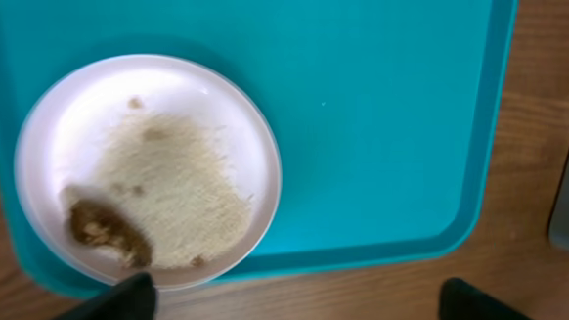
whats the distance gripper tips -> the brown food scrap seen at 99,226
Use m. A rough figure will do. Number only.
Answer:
0.20
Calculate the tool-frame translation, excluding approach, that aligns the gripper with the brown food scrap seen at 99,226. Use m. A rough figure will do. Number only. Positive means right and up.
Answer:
(-0.15, -0.06)
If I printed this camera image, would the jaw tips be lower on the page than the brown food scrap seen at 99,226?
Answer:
yes
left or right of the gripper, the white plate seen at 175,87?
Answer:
left
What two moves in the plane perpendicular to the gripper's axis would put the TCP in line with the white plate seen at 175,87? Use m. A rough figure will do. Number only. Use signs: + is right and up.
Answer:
(-0.09, 0.03)
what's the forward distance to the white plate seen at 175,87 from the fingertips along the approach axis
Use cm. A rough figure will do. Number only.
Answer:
17
